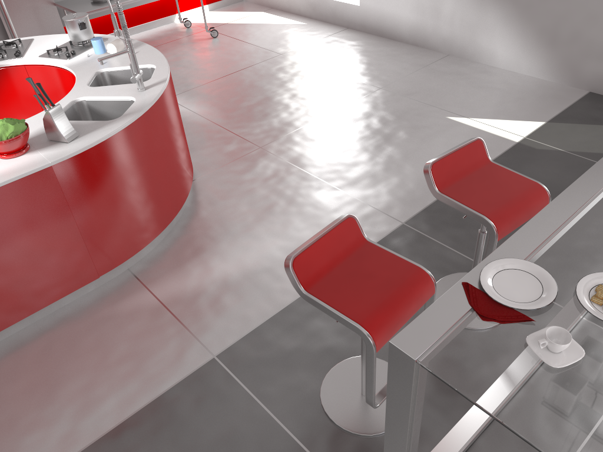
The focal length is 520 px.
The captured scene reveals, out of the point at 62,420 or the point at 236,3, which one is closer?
the point at 62,420

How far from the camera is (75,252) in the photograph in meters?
2.89

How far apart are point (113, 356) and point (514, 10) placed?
454 cm

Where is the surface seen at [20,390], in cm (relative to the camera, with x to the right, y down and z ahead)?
(-139, 82, 259)

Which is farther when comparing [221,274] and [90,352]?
[221,274]

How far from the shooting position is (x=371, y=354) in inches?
72.0

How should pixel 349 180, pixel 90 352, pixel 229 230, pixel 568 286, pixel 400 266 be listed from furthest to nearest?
pixel 349 180 → pixel 229 230 → pixel 90 352 → pixel 400 266 → pixel 568 286

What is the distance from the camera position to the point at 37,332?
289 centimetres

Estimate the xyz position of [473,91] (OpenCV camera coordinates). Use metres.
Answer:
(1.60, -1.25, 4.87)

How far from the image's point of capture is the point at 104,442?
234 centimetres

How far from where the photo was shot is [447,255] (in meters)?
3.14

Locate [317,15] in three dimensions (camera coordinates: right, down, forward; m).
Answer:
(0.20, -2.76, 6.84)

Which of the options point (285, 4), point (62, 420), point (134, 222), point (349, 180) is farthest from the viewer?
point (285, 4)

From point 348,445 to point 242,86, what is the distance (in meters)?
3.98

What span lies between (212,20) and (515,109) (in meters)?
4.48

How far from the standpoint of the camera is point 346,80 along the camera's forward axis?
5269mm

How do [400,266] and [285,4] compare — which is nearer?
[400,266]

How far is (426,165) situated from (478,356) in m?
1.21

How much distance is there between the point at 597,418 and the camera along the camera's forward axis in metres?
1.20

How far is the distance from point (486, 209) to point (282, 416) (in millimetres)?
1298

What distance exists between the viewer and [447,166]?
7.97 ft

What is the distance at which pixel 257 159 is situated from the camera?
418 cm

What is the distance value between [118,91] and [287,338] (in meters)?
1.84
